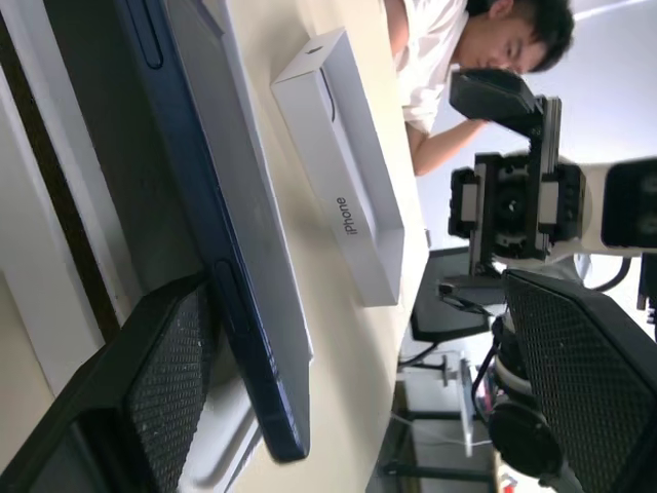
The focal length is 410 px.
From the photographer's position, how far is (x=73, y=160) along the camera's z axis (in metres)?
0.085

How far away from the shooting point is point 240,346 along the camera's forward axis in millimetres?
87

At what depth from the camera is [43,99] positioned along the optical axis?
80 mm

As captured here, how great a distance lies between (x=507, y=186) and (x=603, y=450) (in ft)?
0.534

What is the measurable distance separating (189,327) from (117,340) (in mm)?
13

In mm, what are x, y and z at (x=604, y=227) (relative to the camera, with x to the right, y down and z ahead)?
(129, -10, 189)

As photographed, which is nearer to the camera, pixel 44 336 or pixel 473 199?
pixel 44 336

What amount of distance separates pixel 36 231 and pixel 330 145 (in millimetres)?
207

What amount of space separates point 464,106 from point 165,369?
15.9cm

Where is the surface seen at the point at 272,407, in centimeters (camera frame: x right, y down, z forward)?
(-1.3, 3.6, 9.1)

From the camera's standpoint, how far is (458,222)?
22.1cm

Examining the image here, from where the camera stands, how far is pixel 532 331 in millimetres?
87

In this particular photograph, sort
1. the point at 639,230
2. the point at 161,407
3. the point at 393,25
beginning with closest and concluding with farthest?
the point at 161,407
the point at 639,230
the point at 393,25

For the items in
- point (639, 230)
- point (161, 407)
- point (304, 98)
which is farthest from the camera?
point (304, 98)

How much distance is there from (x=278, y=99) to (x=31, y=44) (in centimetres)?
17.9

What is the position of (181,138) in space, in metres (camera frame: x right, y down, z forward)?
(-0.029, -0.021, 0.078)

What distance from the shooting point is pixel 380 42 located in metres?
0.536

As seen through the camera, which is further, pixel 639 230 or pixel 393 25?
pixel 393 25

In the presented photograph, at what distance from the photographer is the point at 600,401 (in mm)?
65

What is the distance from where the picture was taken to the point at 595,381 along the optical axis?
0.066 meters

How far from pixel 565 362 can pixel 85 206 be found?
0.332 feet

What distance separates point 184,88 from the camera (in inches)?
3.04

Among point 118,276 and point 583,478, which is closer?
point 583,478
